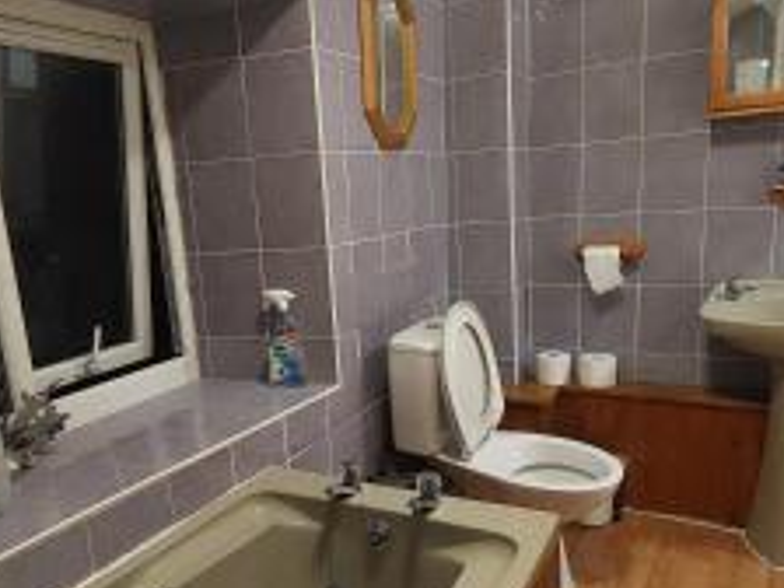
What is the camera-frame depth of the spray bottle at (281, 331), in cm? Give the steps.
Edge pixels: (282, 288), (285, 385)
Actual size across the view ≈ 26.3 cm
Size in pixels = √((285 - 282)² + (385 - 288)²) = 97 px
Focal length ≈ 750 px
Distance from the camera = focal length · actual size / size in pixels = 750 · 26.3 / 97 = 203.4 cm
